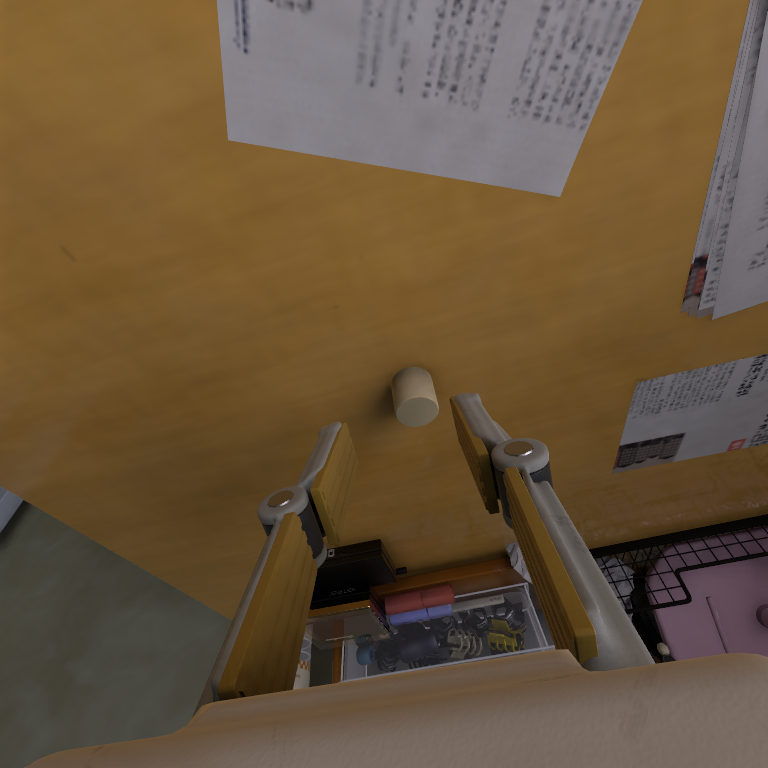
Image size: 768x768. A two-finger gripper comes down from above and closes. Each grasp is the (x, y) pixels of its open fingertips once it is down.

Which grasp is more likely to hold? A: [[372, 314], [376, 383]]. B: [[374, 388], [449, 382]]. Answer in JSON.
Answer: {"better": "B", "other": "finger_hits_object"}

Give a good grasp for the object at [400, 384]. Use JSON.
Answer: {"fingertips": [[375, 395], [450, 381]]}

